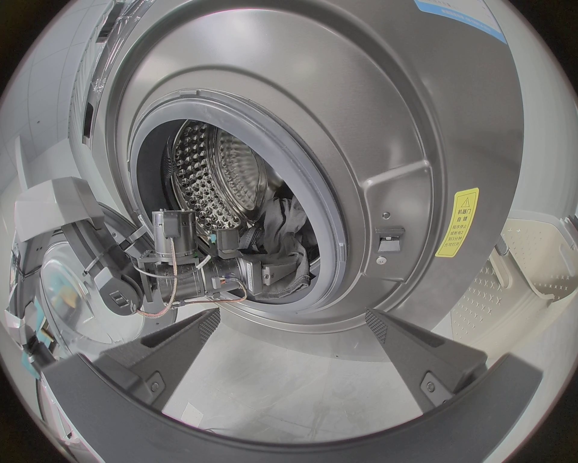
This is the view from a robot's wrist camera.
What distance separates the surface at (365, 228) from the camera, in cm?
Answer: 10.8cm
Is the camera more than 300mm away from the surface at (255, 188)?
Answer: Yes
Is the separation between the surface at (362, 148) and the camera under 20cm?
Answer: Yes
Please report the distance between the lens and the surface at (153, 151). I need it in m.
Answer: 0.150m
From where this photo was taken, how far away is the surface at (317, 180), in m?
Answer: 0.095m
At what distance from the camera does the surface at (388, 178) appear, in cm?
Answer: 8.1cm
